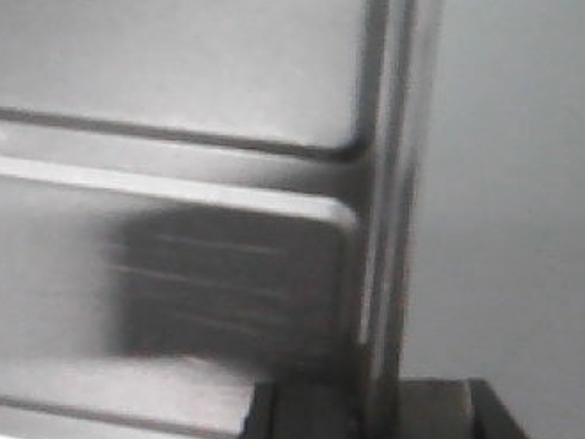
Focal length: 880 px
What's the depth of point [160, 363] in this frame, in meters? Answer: About 0.136 m
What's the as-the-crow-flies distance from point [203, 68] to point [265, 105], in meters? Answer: About 0.010 m
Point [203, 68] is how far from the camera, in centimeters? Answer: About 12.5 cm
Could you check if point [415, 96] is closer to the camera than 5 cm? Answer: No
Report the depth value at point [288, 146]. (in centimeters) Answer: About 12.4 cm
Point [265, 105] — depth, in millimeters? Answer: About 123 mm
